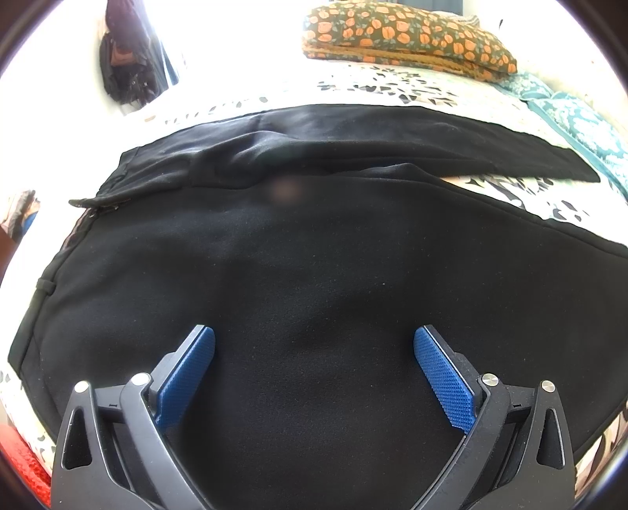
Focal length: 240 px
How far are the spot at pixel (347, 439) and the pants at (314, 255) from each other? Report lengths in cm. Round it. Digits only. 9
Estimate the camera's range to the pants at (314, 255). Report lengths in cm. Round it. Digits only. 13
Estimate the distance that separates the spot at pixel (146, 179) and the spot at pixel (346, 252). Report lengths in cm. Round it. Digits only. 19
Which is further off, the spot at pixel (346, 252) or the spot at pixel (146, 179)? spot at pixel (146, 179)
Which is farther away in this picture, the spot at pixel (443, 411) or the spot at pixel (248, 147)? spot at pixel (248, 147)
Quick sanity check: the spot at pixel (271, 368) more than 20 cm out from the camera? No.
